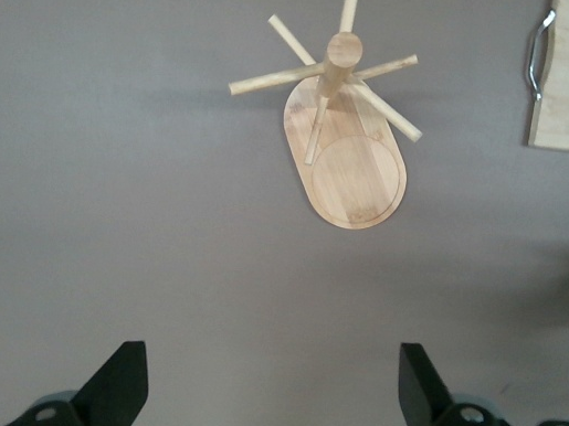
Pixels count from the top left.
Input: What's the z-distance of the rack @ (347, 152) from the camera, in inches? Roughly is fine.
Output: Close to 23 in.
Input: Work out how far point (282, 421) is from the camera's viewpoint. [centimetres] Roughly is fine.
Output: Estimated at 65 cm.
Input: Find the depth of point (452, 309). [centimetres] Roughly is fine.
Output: Point (452, 309) sits about 61 cm away.
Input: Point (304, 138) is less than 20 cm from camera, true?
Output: No.
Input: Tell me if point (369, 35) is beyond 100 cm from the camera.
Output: No.
